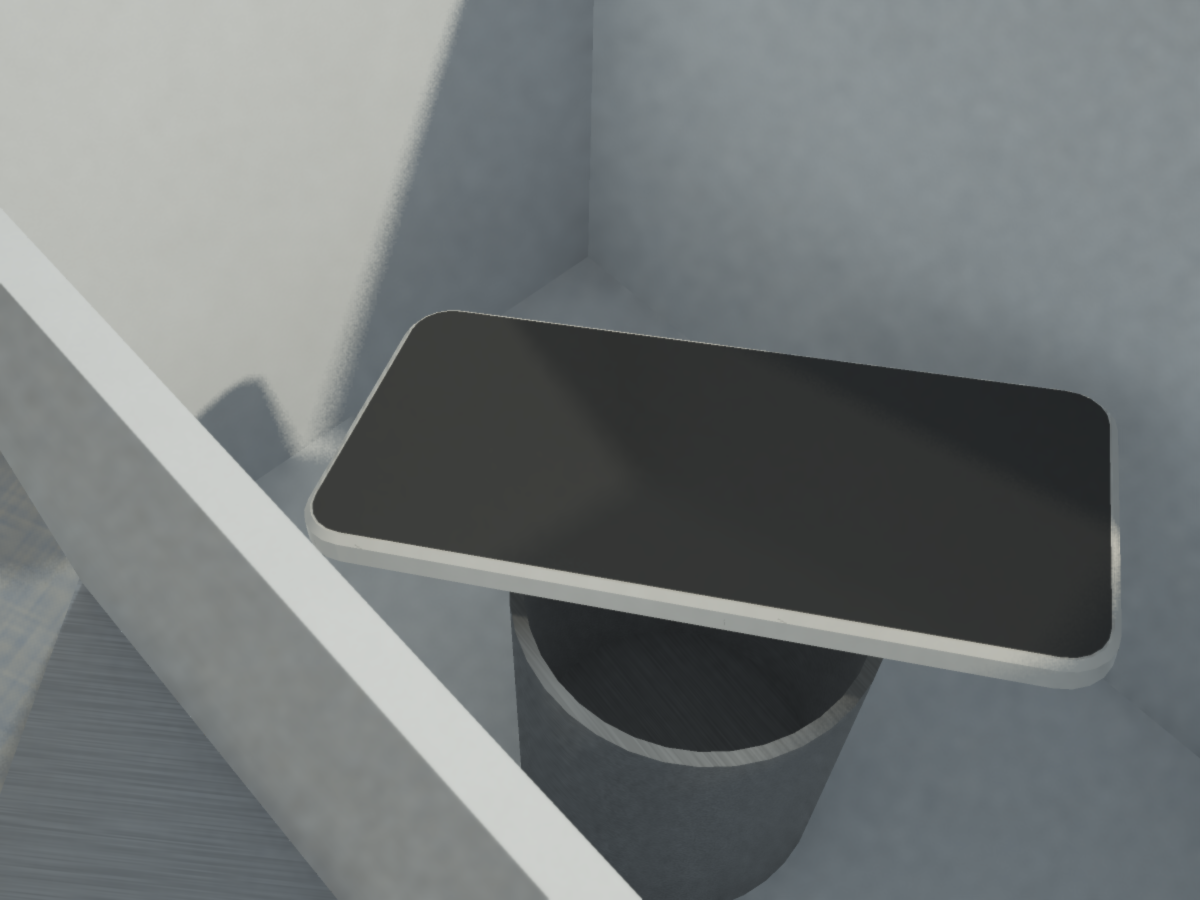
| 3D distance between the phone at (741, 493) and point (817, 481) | 16 millimeters |
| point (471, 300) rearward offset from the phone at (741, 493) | 156 millimeters |
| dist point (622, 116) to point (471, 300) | 76 millimeters |
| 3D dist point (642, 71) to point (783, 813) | 205 millimeters |
